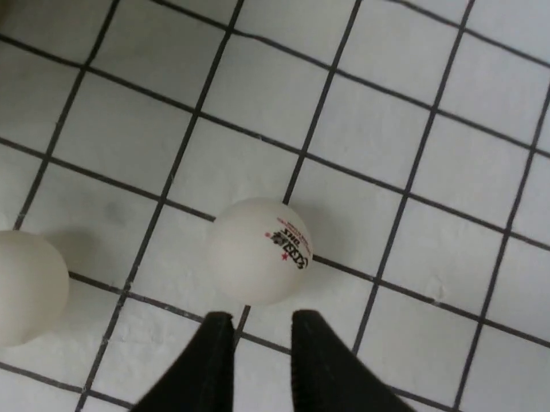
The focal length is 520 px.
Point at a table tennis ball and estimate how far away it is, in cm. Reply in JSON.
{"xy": [7, 284], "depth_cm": 16.7}
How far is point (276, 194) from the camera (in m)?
0.204
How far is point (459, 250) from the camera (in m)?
0.210
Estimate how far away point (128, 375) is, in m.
0.192
